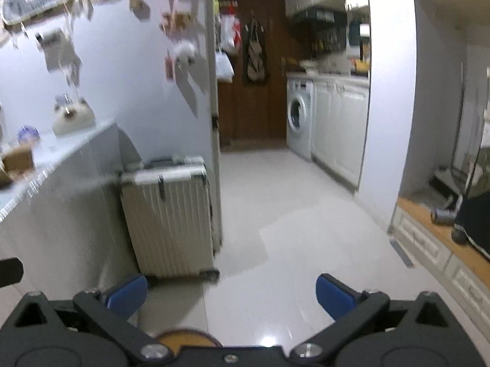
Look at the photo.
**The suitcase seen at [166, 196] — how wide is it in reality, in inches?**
13.4 in

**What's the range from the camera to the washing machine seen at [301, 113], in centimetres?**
253.1 cm

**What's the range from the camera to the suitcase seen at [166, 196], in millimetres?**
952 mm

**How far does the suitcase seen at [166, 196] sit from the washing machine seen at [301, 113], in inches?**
81.7 in

